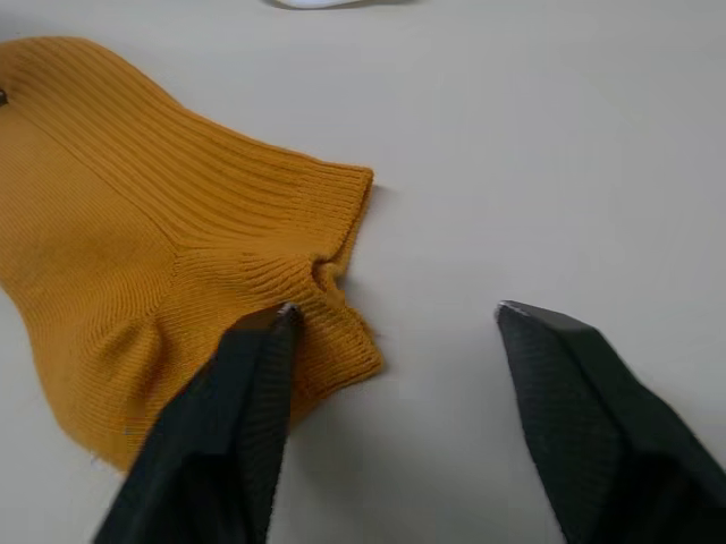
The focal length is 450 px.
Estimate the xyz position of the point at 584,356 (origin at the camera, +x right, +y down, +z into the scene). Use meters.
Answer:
(0.036, 0.014, 0.071)

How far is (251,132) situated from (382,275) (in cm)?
6.8

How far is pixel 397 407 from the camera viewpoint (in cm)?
9.6

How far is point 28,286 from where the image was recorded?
123 millimetres

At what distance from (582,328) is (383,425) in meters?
0.045

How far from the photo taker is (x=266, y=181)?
12.9cm

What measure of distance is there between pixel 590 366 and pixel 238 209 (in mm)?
98

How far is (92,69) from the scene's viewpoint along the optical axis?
173mm

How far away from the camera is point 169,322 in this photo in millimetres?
108

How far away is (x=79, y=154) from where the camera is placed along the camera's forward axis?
154mm

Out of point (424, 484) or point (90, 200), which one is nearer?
point (424, 484)

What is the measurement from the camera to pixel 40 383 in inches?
4.06

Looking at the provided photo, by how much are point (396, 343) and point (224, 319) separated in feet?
0.139

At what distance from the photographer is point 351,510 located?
0.087m

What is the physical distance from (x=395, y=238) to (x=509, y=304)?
0.033 meters

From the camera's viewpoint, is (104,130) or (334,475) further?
(104,130)

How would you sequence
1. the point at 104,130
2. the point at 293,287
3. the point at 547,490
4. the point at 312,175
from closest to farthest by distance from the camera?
the point at 547,490 → the point at 293,287 → the point at 312,175 → the point at 104,130

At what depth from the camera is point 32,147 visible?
0.516ft

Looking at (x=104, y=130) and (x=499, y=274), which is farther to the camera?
(x=104, y=130)

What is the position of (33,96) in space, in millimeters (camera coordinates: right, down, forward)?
(-125, -66, 167)

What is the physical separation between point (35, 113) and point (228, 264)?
0.387ft

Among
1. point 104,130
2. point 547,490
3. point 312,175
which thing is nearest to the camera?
point 547,490

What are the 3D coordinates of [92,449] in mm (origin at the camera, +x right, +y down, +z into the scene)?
(-58, 39, 95)
